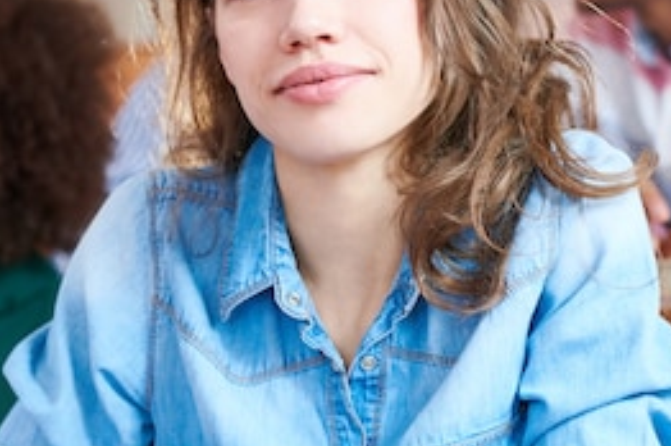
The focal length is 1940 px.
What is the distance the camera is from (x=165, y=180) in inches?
57.6

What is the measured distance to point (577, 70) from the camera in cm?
140

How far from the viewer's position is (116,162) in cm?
228

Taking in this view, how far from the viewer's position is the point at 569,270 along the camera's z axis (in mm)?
1279

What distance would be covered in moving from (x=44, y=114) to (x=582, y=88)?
0.85m

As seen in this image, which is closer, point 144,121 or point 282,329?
point 282,329

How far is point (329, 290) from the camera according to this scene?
1.36 m

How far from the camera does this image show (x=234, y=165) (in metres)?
1.46

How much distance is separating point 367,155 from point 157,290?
0.19 metres

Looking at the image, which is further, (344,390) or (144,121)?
(144,121)

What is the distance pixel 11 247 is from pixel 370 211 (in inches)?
33.0

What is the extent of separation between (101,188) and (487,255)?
942 millimetres

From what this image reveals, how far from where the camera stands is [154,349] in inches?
54.8

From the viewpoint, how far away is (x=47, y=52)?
213 cm

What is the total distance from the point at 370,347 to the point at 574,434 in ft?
0.52

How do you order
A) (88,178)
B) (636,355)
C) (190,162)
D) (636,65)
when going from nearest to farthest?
(636,355) → (190,162) → (88,178) → (636,65)

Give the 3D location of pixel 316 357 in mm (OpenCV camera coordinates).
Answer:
(-13, 92, 1321)

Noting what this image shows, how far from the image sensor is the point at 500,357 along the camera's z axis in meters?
1.26

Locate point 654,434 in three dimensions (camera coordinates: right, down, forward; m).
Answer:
(0.20, 0.13, 1.23)

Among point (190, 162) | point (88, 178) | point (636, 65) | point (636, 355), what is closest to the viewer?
point (636, 355)

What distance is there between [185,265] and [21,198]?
0.74m

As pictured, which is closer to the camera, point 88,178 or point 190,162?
point 190,162

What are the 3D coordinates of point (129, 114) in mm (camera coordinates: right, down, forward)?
(-251, -133, 2359)
